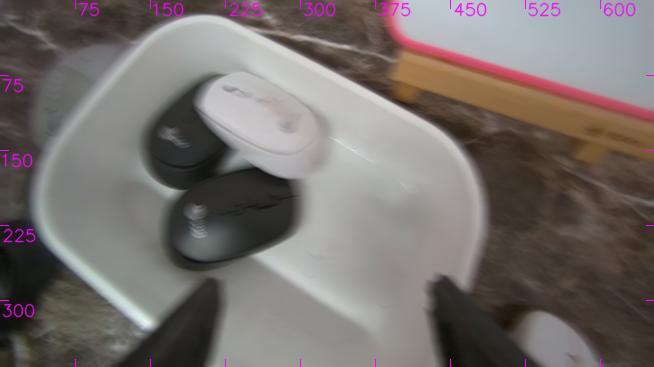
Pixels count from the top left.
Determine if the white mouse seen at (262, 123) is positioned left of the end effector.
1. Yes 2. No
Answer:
1
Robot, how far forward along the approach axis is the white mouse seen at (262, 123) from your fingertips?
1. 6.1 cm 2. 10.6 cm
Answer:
2
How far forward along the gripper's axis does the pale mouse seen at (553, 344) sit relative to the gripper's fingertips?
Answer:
3.1 cm.
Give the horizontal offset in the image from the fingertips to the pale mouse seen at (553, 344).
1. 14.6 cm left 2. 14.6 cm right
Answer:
2
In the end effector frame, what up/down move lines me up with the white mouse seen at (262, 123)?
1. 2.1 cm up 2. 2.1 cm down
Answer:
1
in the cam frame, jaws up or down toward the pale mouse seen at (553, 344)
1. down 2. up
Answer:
1
